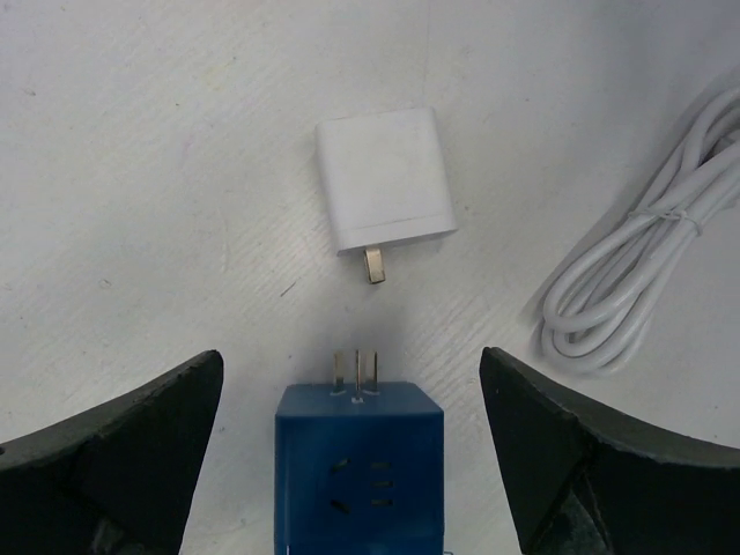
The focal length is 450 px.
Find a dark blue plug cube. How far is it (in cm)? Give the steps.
Pixel: (359, 465)
Endpoints: (275, 468), (442, 468)
Span in pixels = 442 − 275 = 167 px
Real span ≈ 5.8 cm
Distance from the camera = focal length × real span / span in pixels = 450 × 5.8 / 167 = 15.6 cm
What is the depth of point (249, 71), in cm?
21.6
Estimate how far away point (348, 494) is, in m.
0.153
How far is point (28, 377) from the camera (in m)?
0.198
